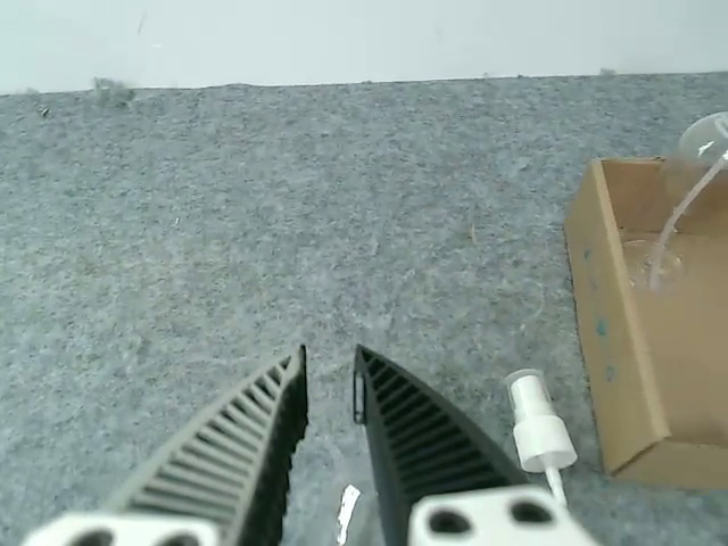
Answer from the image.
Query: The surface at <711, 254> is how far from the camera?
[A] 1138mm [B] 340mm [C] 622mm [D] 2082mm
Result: B
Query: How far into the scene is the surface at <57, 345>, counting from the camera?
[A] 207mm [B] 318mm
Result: B
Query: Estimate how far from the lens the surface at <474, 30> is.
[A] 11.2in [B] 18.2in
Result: B
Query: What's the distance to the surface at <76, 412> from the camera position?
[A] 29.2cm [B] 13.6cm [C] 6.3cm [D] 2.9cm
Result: A
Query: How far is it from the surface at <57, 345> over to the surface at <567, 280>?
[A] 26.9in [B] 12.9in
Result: B
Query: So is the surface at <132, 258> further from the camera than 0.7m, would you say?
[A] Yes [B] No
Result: B
